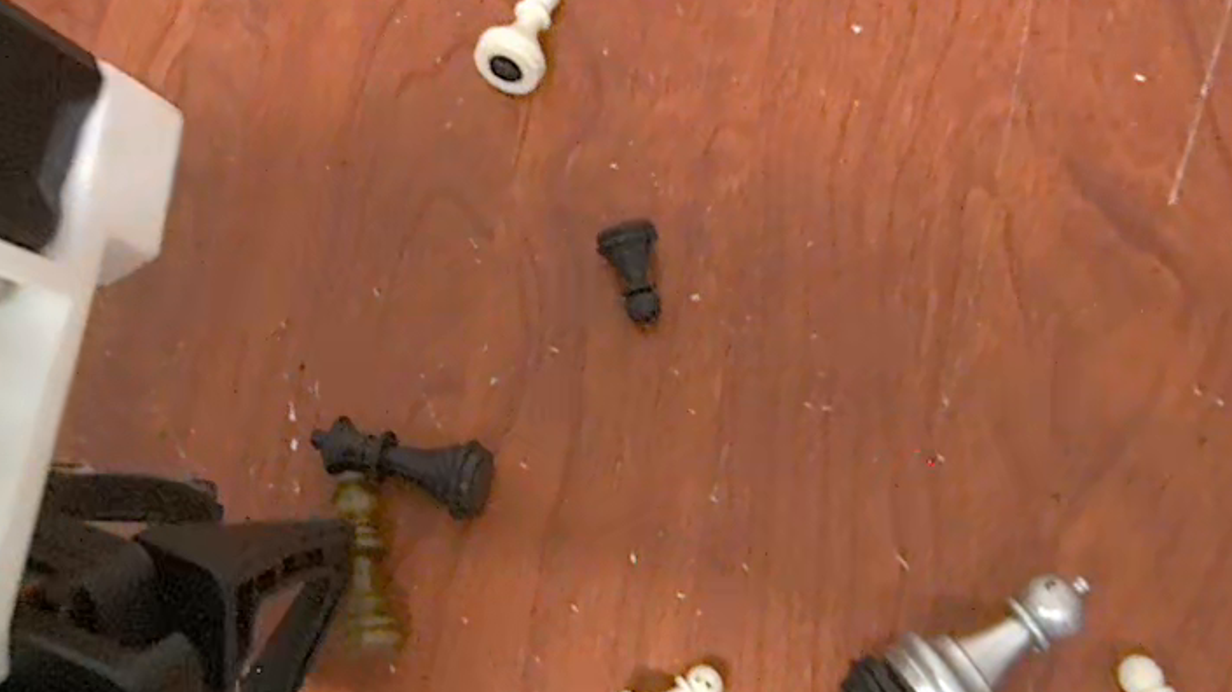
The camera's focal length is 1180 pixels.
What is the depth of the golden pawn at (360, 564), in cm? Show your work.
Actual size ~ 4.0 cm
Endpoints: (343, 480), (378, 649)
Size in the image = sqrt((378 - 343)**2 + (649 - 480)**2) = 173 px
Distance = focal length * actual size / size in the image = 1180 * 4.0 / 173 = 27.3 cm
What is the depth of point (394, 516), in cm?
29.6
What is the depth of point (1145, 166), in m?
0.280
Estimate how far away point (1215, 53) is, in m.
0.285
